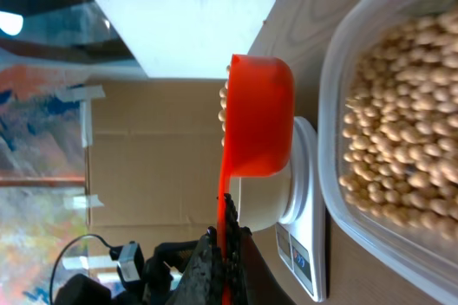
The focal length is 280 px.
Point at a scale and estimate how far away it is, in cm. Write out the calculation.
Position in the image: (300, 225)
Opposite edges: (298, 117), (301, 284)
Span in the image = sqrt((301 - 298)^2 + (284 - 117)^2) = 167 px
Physical span: about 21.8 cm
Distance from the camera = focal length * physical span / span in the image = 280 * 21.8 / 167 = 36.6 cm
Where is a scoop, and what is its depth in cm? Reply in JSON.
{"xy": [259, 99], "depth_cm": 10.8}
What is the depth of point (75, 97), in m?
1.172
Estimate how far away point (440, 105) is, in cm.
11.8
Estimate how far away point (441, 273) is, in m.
0.096
